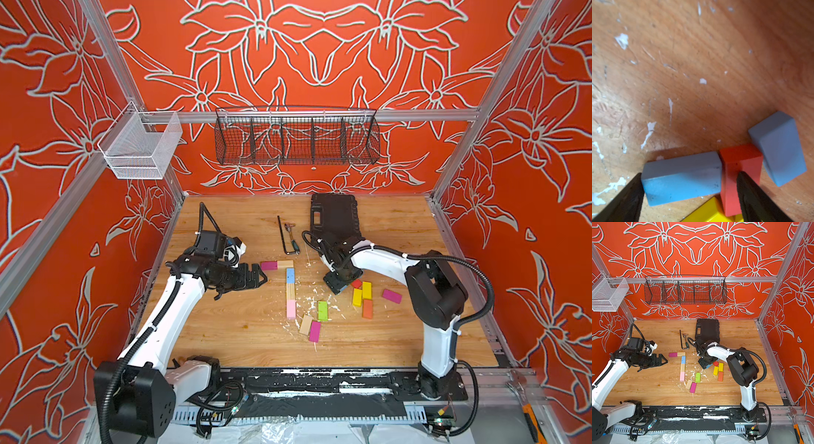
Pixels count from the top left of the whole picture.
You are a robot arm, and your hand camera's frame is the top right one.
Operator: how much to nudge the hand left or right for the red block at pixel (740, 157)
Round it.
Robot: 4 centimetres to the right
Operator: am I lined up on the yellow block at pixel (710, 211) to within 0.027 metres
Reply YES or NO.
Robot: NO
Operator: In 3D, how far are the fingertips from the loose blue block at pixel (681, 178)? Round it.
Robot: 1 centimetre
